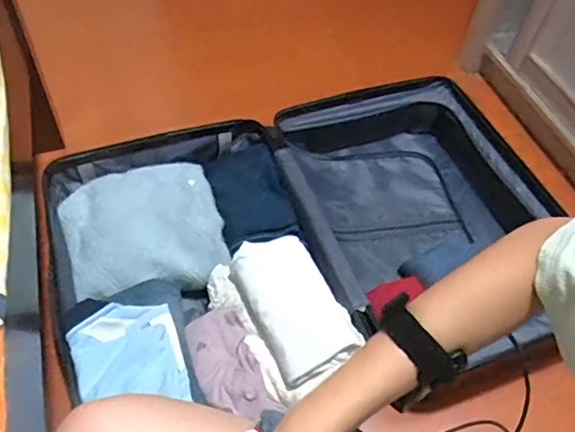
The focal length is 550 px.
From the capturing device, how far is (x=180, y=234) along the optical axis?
0.896m

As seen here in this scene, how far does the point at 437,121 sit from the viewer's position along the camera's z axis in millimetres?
1119

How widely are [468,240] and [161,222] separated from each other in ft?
1.811

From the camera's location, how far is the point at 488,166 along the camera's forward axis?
3.290 feet

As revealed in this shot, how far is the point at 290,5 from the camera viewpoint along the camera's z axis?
1.536 metres

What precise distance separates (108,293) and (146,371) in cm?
19.0

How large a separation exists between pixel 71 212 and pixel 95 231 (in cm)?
6.3

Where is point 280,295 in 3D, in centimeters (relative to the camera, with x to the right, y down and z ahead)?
(-1.0, 11.6, 79.5)

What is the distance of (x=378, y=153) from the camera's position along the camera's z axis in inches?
44.23

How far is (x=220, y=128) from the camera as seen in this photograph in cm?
102.8

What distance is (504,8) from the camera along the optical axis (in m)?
1.261

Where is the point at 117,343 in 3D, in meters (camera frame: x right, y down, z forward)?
(-0.234, 0.175, 0.753)

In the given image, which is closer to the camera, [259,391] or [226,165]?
[259,391]

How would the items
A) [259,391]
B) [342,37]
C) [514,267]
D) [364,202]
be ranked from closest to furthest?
[514,267], [259,391], [364,202], [342,37]

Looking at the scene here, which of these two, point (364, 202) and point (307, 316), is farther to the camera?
point (364, 202)

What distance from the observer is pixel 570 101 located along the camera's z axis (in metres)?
1.004

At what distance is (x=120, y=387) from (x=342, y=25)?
1134mm

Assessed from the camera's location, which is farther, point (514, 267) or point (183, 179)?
point (183, 179)

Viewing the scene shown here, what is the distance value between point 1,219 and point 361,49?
1.211 meters

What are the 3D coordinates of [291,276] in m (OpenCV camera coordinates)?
(0.006, 0.091, 0.816)

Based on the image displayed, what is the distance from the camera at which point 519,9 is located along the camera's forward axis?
1247 mm

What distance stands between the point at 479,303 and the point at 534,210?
2.281ft

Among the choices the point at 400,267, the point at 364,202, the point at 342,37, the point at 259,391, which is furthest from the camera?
the point at 342,37
